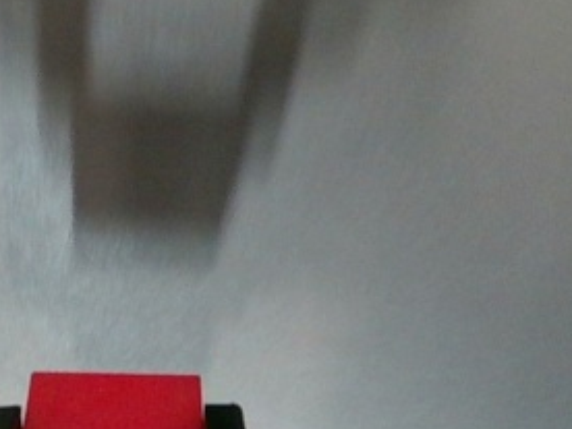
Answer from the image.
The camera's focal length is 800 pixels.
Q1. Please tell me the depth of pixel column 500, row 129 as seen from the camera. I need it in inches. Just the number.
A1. 7.4

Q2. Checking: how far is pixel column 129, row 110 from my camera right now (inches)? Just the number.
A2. 6.8

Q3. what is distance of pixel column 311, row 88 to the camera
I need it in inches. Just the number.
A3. 6.9

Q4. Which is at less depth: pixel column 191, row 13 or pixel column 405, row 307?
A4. pixel column 191, row 13

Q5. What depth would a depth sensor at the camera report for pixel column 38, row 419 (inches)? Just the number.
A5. 5.8

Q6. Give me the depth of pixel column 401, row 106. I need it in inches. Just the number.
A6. 7.1

